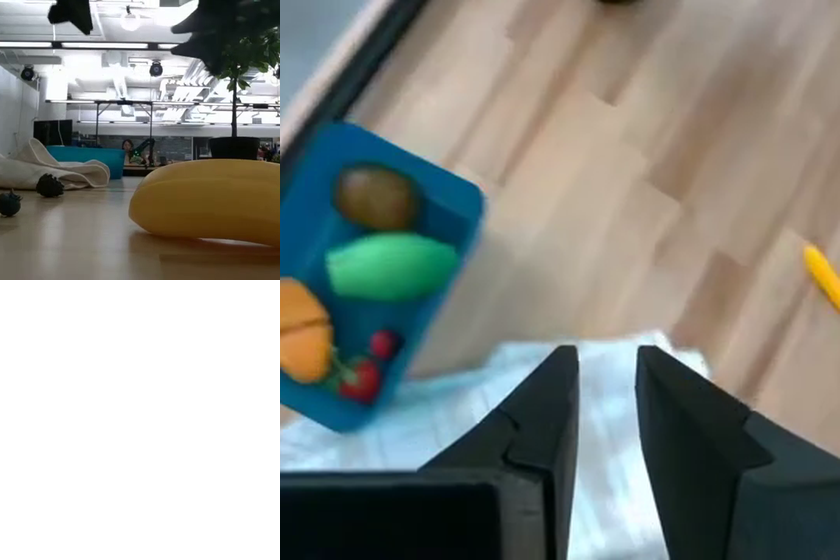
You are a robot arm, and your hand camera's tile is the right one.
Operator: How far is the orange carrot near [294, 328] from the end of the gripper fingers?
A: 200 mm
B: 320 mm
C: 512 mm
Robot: B
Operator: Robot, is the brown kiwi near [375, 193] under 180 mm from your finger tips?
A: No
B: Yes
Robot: A
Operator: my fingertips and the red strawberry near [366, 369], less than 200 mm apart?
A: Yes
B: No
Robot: B
